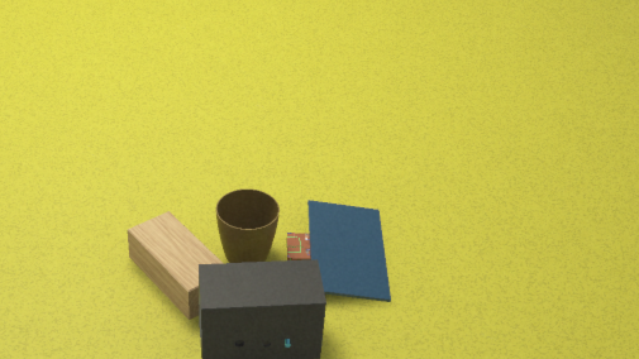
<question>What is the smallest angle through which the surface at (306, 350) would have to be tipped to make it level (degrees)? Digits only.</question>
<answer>90</answer>
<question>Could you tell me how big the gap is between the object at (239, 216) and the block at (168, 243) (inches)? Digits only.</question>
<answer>1.0</answer>
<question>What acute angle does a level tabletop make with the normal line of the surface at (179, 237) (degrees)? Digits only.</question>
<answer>90</answer>
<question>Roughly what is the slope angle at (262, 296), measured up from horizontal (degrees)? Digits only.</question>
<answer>0</answer>
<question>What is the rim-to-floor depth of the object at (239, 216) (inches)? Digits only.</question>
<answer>2.5</answer>
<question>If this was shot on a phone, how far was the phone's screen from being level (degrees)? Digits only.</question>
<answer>52</answer>
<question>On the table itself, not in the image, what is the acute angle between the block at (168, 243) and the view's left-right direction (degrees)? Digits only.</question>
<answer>50</answer>
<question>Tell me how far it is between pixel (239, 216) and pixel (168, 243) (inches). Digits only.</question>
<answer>4.0</answer>
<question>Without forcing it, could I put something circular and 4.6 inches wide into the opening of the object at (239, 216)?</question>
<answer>no</answer>
